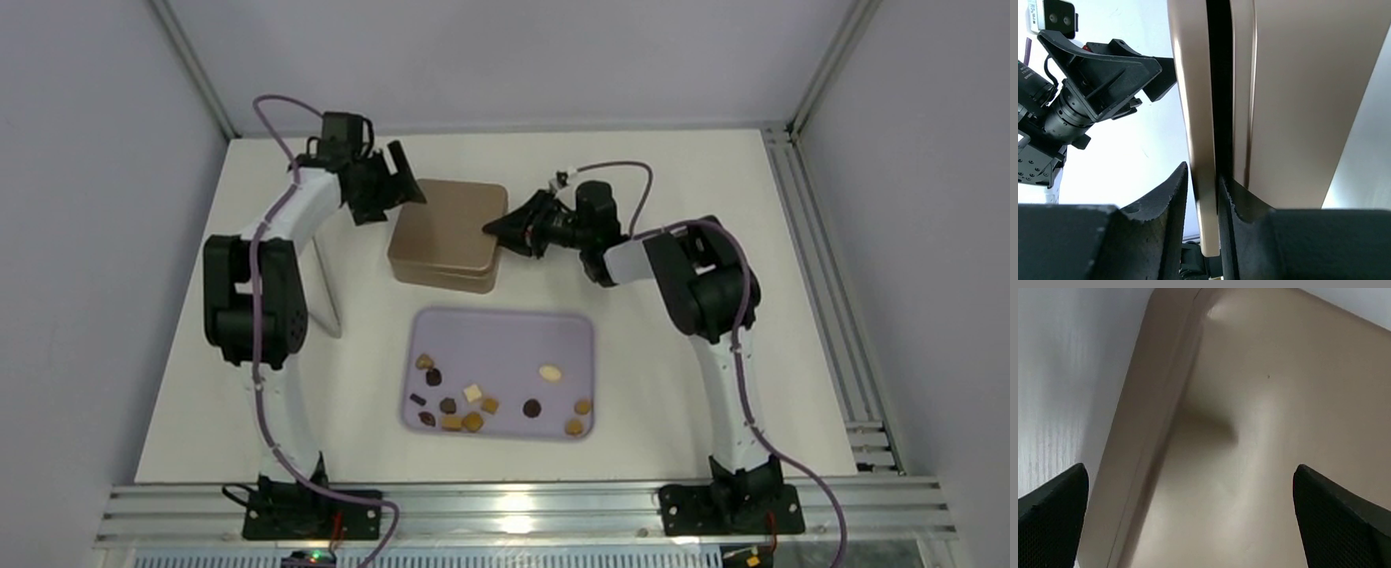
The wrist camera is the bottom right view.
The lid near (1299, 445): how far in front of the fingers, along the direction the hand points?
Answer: 1.0 inches
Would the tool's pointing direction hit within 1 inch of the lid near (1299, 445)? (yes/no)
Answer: no
